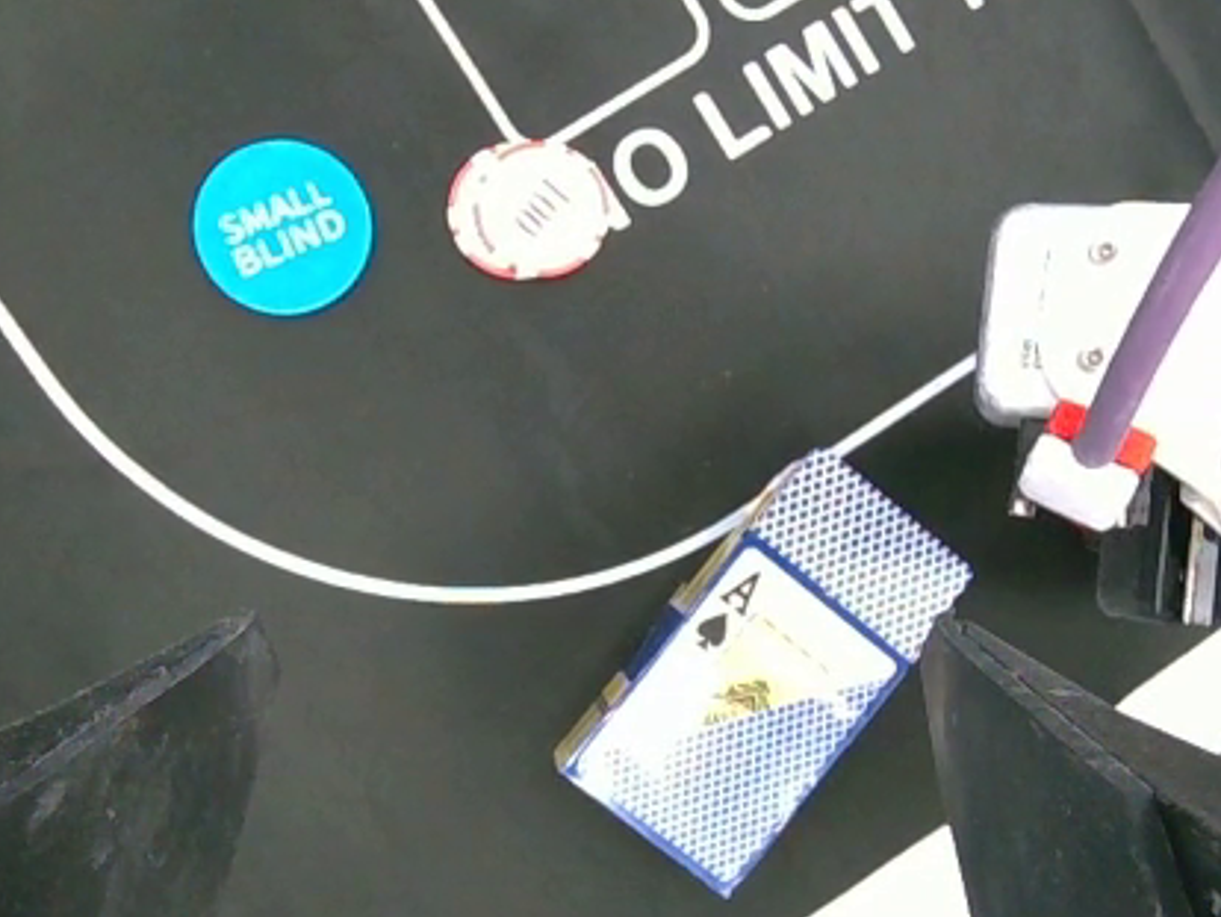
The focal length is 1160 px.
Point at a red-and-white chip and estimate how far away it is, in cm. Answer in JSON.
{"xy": [535, 210], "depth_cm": 34.1}
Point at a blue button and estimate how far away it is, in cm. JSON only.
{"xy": [278, 213], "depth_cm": 33.4}
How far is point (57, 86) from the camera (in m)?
0.326
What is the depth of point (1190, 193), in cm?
37.6
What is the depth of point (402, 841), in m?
0.351
